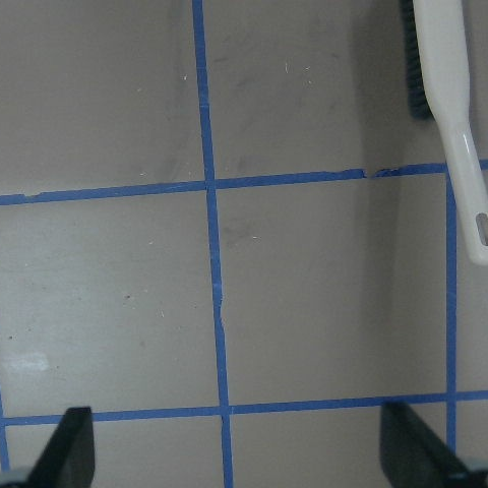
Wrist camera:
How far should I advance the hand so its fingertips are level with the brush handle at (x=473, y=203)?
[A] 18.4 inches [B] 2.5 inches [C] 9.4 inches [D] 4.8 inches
C

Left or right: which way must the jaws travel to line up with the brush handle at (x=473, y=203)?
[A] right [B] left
A

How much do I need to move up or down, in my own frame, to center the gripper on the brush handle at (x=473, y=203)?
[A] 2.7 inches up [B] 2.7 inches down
A

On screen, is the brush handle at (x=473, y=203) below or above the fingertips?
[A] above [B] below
A

